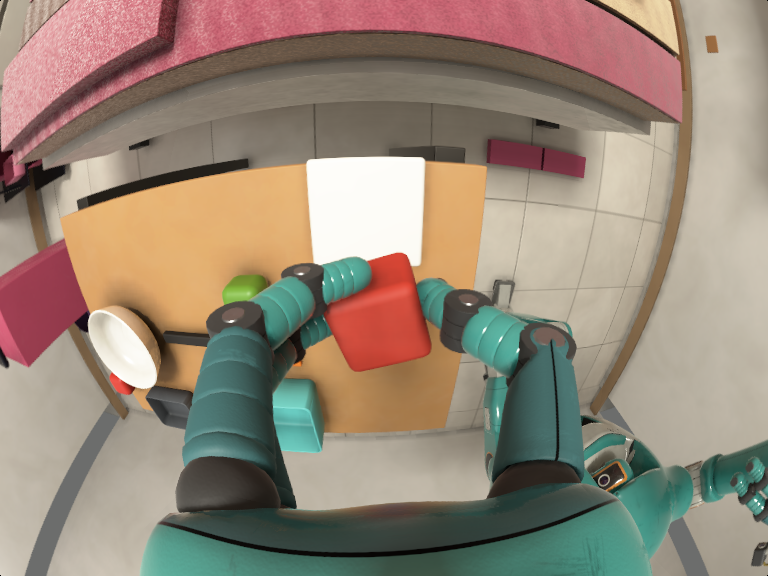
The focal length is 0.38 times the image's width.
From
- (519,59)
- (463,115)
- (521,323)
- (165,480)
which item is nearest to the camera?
(521,323)

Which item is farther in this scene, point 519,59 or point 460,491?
point 460,491

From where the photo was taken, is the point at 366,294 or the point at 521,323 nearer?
the point at 521,323

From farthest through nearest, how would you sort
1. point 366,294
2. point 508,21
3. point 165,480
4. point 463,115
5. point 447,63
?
point 165,480, point 463,115, point 447,63, point 508,21, point 366,294

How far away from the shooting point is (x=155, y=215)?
0.253 m

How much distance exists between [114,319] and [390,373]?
42.4cm

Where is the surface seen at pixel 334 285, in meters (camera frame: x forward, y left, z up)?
(0.105, 0.018, 0.001)

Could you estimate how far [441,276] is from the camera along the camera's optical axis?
0.309 meters

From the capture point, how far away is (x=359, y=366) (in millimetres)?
127

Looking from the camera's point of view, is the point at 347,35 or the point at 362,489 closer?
the point at 347,35

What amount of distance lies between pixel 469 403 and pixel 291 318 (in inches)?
65.77

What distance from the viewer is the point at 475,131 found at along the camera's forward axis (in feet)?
2.915

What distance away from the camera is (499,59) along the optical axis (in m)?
0.330

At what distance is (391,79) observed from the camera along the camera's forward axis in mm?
430

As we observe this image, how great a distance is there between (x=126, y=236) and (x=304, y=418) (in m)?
0.366

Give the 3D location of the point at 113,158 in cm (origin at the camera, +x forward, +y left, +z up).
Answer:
(78.8, 120.7, 57.8)

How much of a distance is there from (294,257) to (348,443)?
1.616m

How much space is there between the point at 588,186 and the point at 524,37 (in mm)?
1005

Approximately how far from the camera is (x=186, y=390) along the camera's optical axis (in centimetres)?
37.7

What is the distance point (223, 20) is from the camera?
22.6 centimetres

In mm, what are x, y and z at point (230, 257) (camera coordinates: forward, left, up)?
(285, 168, 33)

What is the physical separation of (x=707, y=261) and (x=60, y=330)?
264.2 cm

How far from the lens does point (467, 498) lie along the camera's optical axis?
1217 millimetres
